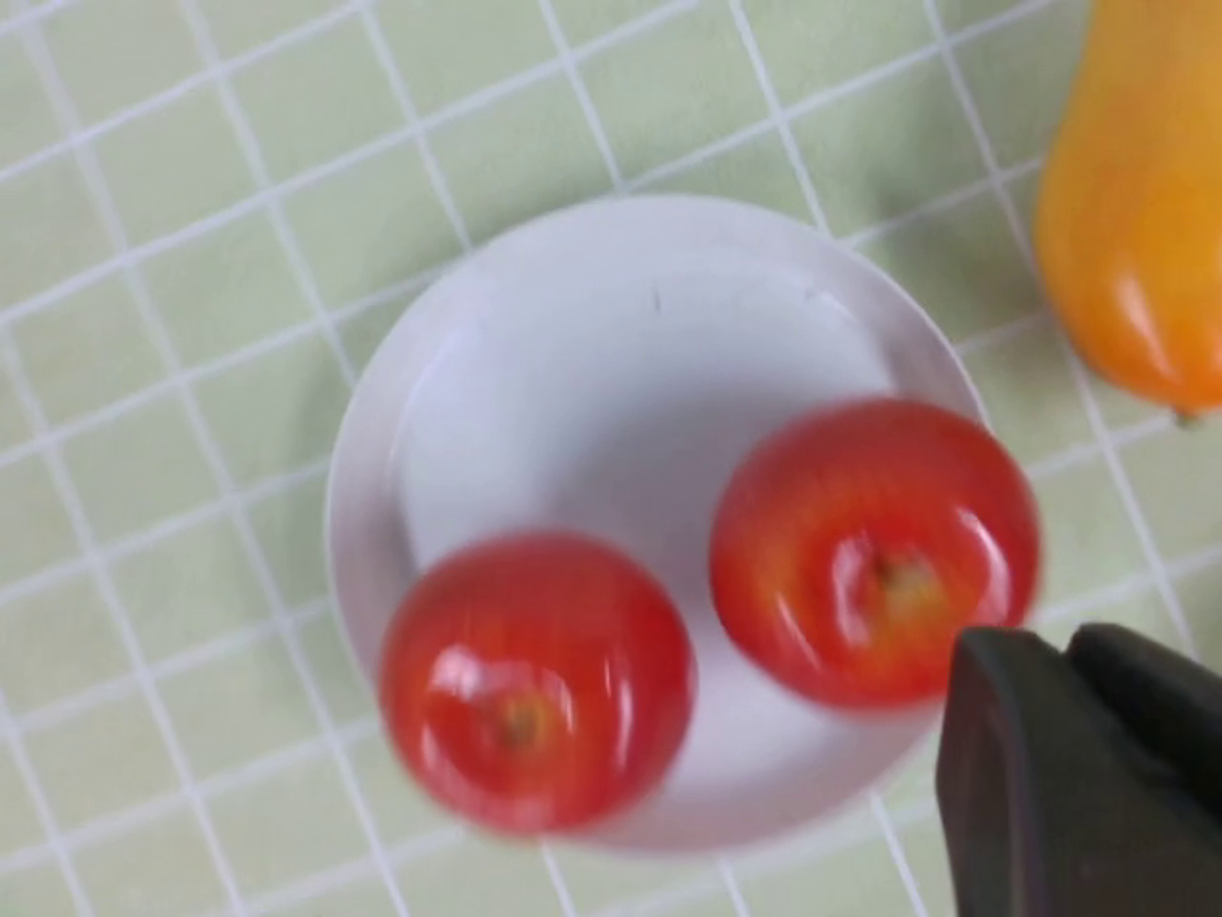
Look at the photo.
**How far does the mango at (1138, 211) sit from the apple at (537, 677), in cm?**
They're about 17.6 centimeters apart.

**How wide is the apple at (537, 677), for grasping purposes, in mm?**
It's about 76 millimeters across.

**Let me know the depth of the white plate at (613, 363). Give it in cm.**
Approximately 33.8 centimeters.

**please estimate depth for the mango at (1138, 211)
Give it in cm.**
26.7 centimeters from the camera.

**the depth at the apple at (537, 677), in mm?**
Roughly 269 millimeters from the viewpoint.

